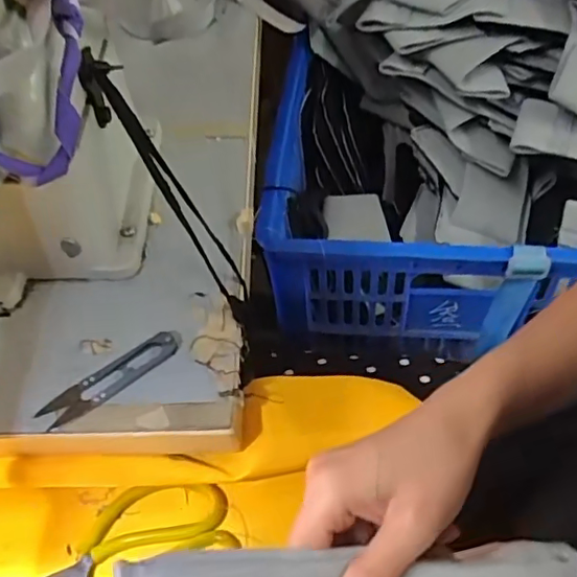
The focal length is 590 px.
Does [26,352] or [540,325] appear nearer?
[540,325]

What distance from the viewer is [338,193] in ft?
2.693

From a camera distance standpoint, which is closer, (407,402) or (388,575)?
(388,575)

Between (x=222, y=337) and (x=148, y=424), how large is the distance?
82 mm

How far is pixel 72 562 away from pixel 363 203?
0.564 metres

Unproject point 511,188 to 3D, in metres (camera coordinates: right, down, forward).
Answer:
(0.292, -0.129, 0.776)

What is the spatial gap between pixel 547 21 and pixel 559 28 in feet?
0.059

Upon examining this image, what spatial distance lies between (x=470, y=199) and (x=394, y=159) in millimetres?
152

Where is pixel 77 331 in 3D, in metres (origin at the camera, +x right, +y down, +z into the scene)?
(-0.154, 0.033, 0.437)

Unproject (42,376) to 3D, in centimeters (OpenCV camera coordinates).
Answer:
(-17.1, 6.3, 41.5)

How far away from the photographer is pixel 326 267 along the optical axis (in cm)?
63.7

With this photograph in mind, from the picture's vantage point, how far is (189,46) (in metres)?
0.664

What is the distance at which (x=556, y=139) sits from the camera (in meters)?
0.699

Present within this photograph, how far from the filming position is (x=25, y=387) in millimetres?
410

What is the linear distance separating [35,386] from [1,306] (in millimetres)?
75

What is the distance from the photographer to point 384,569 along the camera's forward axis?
26.6 cm

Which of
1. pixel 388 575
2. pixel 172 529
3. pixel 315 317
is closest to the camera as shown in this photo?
pixel 388 575

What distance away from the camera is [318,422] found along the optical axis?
442 mm

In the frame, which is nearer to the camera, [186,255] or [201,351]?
[201,351]

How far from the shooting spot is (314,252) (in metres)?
0.618

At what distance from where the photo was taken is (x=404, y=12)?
2.678 feet

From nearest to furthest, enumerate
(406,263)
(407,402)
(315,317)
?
1. (407,402)
2. (406,263)
3. (315,317)

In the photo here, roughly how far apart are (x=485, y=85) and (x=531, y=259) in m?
0.268
